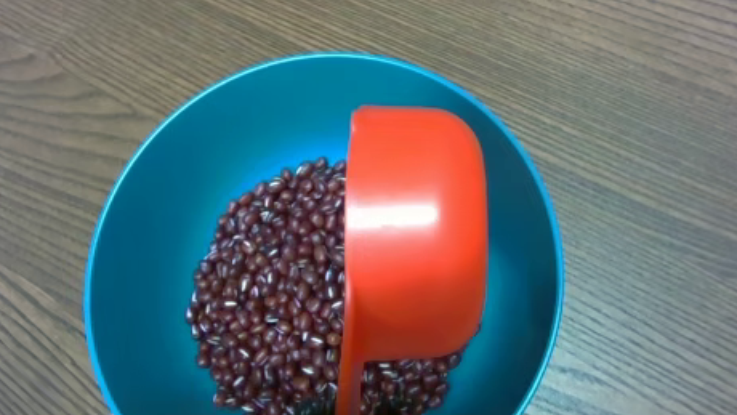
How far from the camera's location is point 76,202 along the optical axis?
0.312m

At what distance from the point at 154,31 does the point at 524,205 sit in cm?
28.2

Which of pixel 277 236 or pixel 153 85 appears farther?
pixel 153 85

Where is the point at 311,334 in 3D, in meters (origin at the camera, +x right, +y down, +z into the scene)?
(-0.024, 0.053, 0.213)

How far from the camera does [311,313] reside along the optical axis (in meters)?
0.217

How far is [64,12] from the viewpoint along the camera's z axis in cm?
36.5

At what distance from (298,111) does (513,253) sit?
108mm

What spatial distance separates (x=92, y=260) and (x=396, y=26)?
231 mm

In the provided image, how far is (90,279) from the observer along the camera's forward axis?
0.183 meters

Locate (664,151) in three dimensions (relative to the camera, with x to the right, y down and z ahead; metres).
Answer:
(0.163, -0.031, 0.288)

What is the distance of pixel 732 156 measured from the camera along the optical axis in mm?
283

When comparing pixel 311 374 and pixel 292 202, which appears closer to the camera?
pixel 311 374

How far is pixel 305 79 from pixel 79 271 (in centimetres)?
18.6

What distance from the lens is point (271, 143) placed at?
0.238 meters

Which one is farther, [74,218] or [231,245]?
[74,218]

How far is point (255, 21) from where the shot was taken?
1.133ft

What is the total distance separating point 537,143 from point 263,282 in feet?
0.567

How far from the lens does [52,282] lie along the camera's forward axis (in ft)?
0.967

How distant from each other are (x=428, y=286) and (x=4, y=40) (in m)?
0.408

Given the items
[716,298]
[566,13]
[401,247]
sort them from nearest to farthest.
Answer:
[401,247], [716,298], [566,13]

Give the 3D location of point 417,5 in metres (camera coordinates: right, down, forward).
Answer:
(0.031, -0.128, 0.338)

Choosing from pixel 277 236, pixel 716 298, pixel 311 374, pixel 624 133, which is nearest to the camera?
pixel 311 374

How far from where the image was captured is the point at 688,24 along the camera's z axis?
0.314 meters
